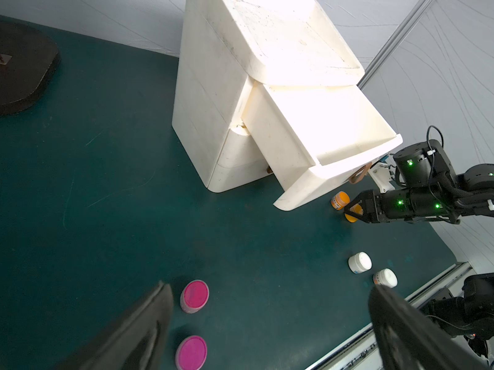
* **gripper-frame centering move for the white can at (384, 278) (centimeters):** right 23.2, down 27.3
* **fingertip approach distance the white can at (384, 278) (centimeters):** 23.1
